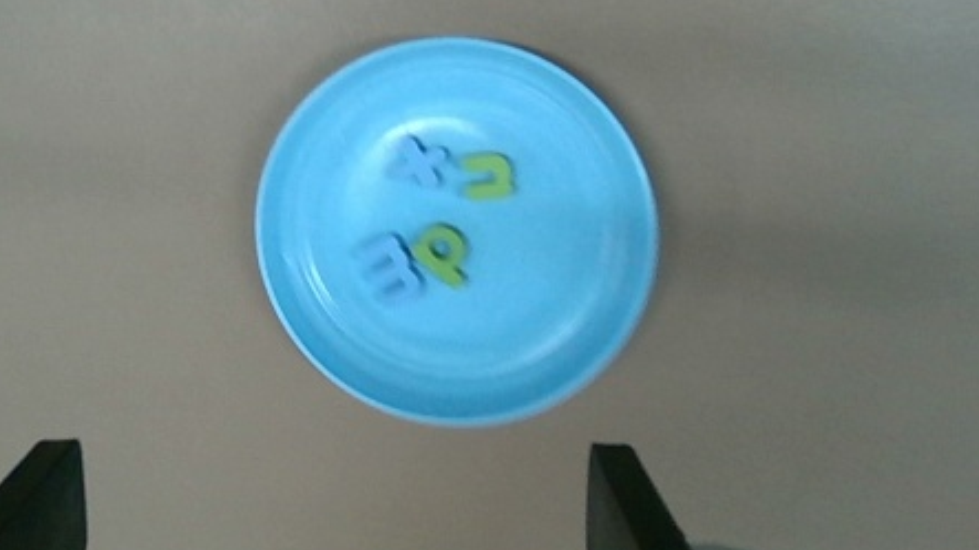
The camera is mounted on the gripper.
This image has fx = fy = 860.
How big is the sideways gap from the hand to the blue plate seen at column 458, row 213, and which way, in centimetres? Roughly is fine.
5cm to the right
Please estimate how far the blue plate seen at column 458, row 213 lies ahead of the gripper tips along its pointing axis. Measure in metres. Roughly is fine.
0.28m
